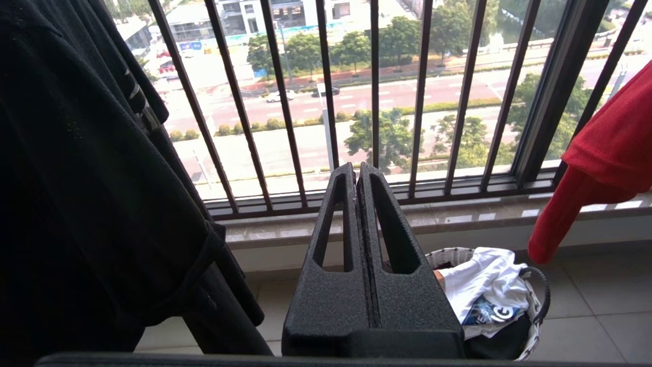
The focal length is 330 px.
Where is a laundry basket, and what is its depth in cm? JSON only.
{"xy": [456, 255], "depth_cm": 102.2}
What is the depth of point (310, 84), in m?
0.965
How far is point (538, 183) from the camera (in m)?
1.168
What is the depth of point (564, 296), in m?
1.194
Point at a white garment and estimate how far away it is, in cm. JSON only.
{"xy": [485, 289], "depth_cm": 90.5}
